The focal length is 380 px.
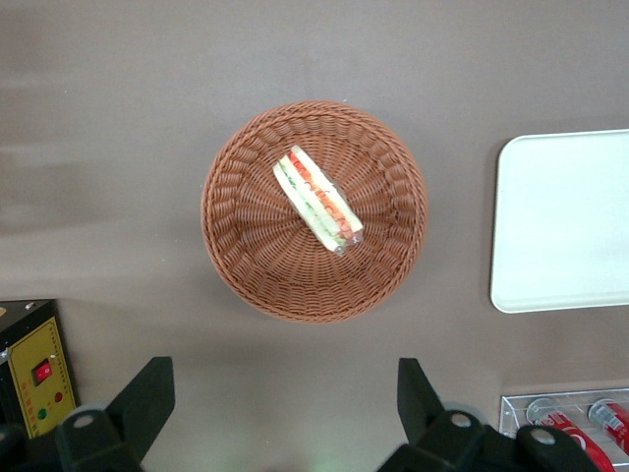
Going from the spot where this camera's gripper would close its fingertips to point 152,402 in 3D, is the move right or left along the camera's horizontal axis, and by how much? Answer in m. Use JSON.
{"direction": "left", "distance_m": 0.044}

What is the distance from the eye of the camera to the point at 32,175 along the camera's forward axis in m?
0.525

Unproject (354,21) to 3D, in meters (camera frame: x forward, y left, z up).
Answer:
(0.487, -0.048, 0.283)

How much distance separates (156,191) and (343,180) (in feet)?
0.861

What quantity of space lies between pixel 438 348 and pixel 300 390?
23.4cm

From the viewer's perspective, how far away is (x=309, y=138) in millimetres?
509

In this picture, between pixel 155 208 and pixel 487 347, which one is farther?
pixel 487 347

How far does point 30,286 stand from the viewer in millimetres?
565

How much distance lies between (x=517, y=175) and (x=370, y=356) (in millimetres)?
350

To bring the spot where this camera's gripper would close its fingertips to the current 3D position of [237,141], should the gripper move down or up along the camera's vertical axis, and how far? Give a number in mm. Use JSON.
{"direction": "up", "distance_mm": 175}

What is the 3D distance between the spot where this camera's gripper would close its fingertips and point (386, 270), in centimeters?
38.8

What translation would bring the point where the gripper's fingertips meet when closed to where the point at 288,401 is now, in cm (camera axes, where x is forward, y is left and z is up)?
(46.3, 3.5, -21.2)

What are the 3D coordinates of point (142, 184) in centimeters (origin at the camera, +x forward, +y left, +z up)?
(53.2, 24.4, 7.9)

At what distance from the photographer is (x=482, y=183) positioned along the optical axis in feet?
1.786

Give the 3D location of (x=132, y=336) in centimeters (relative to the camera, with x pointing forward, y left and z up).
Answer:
(59.0, 28.8, -14.9)

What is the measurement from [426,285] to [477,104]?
26.7 cm

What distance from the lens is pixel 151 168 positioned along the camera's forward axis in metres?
0.527

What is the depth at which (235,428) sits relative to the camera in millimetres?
637

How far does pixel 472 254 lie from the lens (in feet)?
1.873

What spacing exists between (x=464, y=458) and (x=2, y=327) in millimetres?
591

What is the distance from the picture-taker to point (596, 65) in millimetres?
508

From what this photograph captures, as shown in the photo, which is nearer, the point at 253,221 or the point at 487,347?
the point at 253,221

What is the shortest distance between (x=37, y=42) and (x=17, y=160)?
0.514 ft

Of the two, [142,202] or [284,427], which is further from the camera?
[284,427]

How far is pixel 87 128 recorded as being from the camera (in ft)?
1.677
